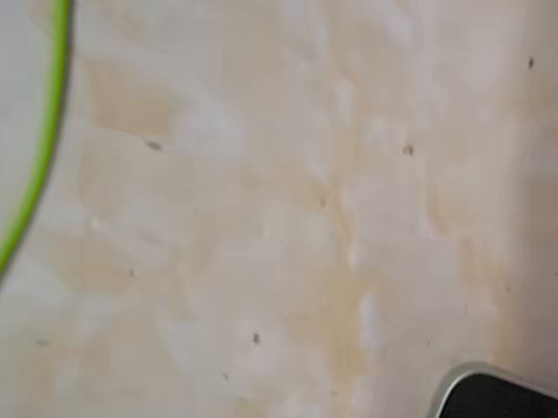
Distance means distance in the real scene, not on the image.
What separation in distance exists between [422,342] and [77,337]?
0.293 ft

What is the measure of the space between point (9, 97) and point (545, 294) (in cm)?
14.8

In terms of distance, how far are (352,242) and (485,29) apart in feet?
0.23

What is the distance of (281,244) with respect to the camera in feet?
0.56

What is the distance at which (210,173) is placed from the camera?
0.554ft

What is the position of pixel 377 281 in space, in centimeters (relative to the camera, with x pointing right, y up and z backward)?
(2.8, -1.9, -17.3)

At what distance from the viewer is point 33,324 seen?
0.17 m

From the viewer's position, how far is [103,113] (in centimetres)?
16.7

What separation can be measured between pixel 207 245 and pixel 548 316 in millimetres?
106

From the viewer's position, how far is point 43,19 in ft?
0.54

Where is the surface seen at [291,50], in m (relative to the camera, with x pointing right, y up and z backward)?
(0.005, 0.038, -0.168)

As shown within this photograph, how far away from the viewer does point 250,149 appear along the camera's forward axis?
0.17m

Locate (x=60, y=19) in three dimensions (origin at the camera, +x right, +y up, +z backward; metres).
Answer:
(-0.044, 0.038, -0.165)

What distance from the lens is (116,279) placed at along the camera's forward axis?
0.557ft

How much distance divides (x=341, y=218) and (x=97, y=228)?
0.06 metres

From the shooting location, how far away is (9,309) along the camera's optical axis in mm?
169

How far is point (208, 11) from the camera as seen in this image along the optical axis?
167 millimetres

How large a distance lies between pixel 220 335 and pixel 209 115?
54 millimetres
